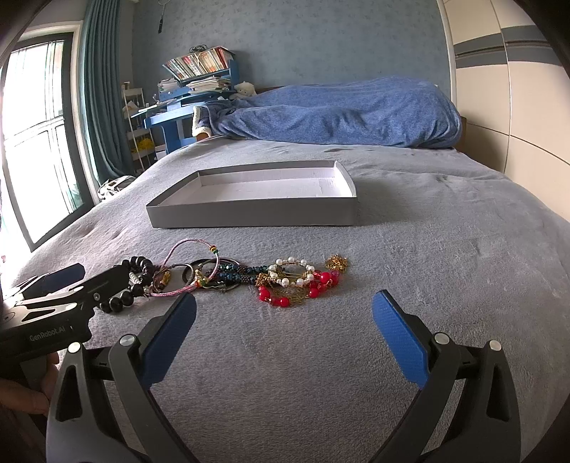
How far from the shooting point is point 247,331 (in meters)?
0.143

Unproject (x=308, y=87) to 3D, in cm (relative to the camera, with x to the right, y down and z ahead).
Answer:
(15.3, -85.9, 107.7)

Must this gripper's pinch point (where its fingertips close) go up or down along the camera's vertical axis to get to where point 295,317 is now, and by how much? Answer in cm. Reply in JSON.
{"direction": "down", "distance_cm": 2.4}

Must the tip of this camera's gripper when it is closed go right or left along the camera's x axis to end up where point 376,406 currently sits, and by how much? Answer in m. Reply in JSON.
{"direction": "right", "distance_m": 0.051}

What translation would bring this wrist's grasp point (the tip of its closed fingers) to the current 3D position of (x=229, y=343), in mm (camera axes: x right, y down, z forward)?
(-37, 38, 5)

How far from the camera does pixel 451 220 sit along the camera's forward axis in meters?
0.250

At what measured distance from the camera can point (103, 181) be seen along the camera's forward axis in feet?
4.726

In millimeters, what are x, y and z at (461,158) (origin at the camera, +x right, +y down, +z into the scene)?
(722, -306, 625)

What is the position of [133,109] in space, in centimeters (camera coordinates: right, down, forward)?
(-147.9, -123.9, 153.6)

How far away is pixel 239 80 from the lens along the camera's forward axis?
1.509 m

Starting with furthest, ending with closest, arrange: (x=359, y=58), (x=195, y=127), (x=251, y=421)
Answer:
(x=359, y=58), (x=195, y=127), (x=251, y=421)

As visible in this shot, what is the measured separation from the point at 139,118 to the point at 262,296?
7.792 ft

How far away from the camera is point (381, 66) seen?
4.135 feet

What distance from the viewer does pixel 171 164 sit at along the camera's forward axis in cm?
65.8

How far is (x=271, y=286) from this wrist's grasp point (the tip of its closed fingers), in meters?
0.051

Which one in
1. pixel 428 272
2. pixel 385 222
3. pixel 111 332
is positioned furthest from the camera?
pixel 385 222

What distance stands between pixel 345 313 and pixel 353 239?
0.106 metres

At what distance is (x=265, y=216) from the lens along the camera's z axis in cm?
26.2

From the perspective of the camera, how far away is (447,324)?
0.396 ft

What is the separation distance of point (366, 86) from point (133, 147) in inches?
82.99

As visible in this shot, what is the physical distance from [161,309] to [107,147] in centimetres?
209.3

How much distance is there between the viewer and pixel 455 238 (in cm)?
21.4

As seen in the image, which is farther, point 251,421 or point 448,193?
point 448,193

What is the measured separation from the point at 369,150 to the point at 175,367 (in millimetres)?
790

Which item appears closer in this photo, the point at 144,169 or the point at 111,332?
the point at 111,332

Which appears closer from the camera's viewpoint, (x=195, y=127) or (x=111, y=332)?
(x=111, y=332)

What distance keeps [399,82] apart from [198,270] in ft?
4.332
